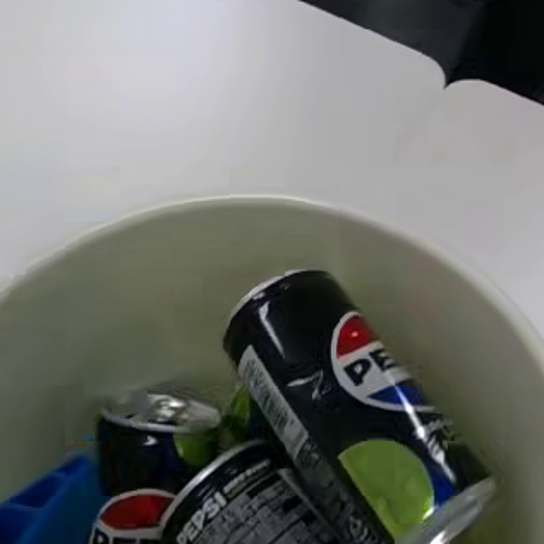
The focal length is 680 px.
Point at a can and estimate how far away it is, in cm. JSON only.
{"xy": [359, 435], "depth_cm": 22.1}
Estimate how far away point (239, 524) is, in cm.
22.4
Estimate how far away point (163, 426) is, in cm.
26.9
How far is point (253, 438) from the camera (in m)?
0.256
